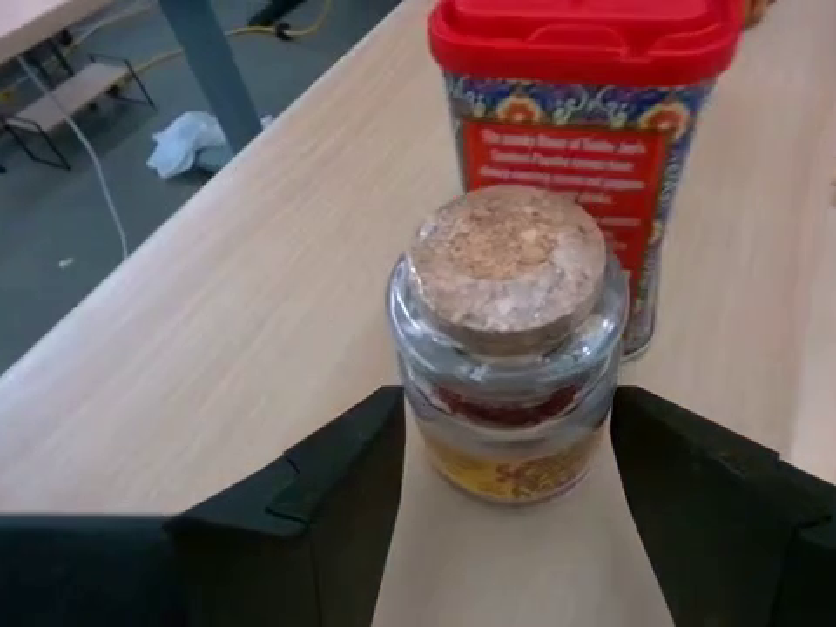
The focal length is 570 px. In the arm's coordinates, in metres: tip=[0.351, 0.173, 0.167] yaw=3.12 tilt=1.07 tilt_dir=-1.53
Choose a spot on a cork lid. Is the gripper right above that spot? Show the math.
Cork lid: pixel (511, 349)
Spot straight below the gripper: (496, 418)
Error right in the image: about 0.004 m
Error up in the image: about -0.004 m
Image right, in the arm's axes = (cos(yaw), sin(yaw)) = (cos(3.12), sin(3.12)) = (-1.000, 0.022)
Image up, in the arm's axes = (-sin(yaw), cos(yaw)) = (-0.022, -1.000)
Move = error right * image right + error up * image up = 0.004 * (-1.000, 0.022) + (-0.004) * (-0.022, -1.000) = (-0.004, 0.004) m
New position = tip + move = (0.351, 0.173) + (-0.004, 0.004) = (0.347, 0.177) m
Length of the move = sqrt((-0.004)^2 + 0.004^2) = 0.006 m
Lined up (within 0.02 m)? 0.006 < 0.02, so yes
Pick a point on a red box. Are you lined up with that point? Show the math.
Red box: pixel (589, 141)
Spot straight below the gripper: (496, 418)
Error right in the image: about 0.020 m
Error up in the image: about 0.028 m
Image right, in the arm's axes = (cos(yaw), sin(yaw)) = (cos(3.12), sin(3.12)) = (-1.000, 0.022)
Image up, in the arm's axes = (-sin(yaw), cos(yaw)) = (-0.022, -1.000)
Move = error right * image right + error up * image up = 0.020 * (-1.000, 0.022) + 0.028 * (-0.022, -1.000) = (-0.021, -0.028) m
New position = tip + move = (0.351, 0.173) + (-0.021, -0.028) = (0.330, 0.145) m
Length of the move = sqrt((-0.021)^2 + (-0.028)^2) = 0.035 m
Lined up (within 0.02 m)? 0.035 >= 0.02, so no
